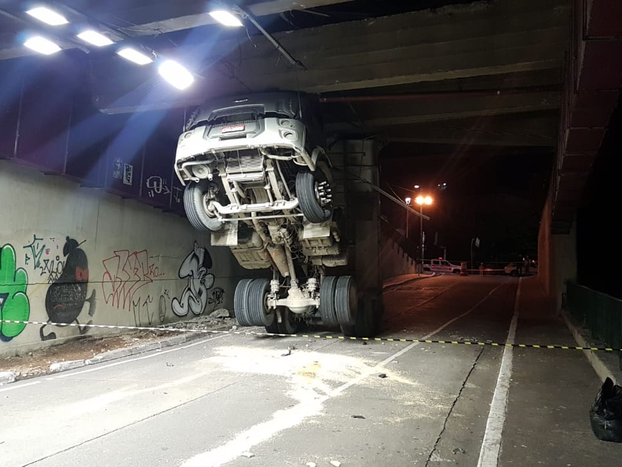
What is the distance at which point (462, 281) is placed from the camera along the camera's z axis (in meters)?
30.5

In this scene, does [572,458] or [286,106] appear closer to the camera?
[572,458]

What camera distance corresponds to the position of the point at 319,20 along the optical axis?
9.60 metres

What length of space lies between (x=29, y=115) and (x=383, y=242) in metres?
22.3

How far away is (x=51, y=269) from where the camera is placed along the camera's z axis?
9.98 metres

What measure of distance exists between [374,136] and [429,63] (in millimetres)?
4526

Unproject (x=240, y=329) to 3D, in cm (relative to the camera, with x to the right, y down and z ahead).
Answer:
(-186, 259, 1272)

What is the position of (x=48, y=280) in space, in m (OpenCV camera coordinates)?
(-5.27, 0.95, 9.90)

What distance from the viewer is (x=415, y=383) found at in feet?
22.6

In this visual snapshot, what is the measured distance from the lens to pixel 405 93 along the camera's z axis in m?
10.7

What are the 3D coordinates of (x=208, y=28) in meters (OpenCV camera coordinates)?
(-1.94, -3.91, 9.08)

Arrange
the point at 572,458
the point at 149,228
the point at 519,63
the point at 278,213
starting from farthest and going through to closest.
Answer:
1. the point at 149,228
2. the point at 278,213
3. the point at 519,63
4. the point at 572,458

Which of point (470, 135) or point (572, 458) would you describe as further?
point (470, 135)

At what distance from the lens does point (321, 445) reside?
4.53 meters

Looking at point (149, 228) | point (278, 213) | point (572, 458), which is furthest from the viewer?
point (149, 228)

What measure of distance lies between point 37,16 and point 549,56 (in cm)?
799

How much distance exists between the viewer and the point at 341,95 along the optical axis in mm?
11009

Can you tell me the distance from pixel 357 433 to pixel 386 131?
9.85m

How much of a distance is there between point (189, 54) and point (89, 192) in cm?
415

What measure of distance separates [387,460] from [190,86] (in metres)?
8.21

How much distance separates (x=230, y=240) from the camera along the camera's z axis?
386 inches

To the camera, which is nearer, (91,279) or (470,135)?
(91,279)

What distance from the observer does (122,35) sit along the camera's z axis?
7924 millimetres
